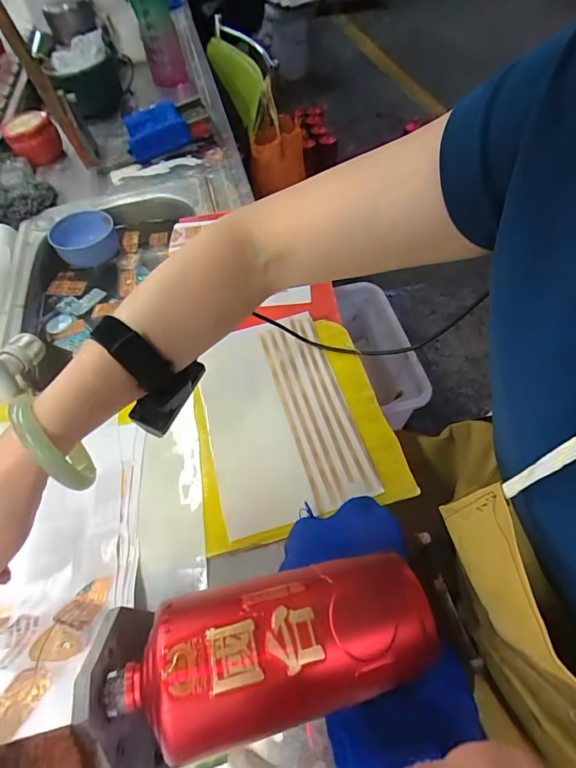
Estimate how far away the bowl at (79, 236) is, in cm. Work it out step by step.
Edges: (48, 241), (119, 241)
Physical size ≈ 13.1 cm
Apparent size = 119 − 48 = 71 px
Focal length ≈ 400 px
Distance = focal length × physical size ÷ apparent size = 400 × 13.1 ÷ 71 = 73.8 cm
